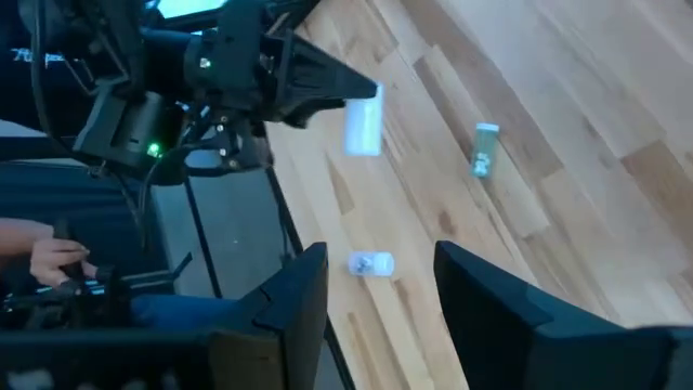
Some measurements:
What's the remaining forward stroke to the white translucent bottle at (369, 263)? 35.8 centimetres
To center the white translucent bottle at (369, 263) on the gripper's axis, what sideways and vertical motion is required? right by 1.3 centimetres; down by 22.2 centimetres
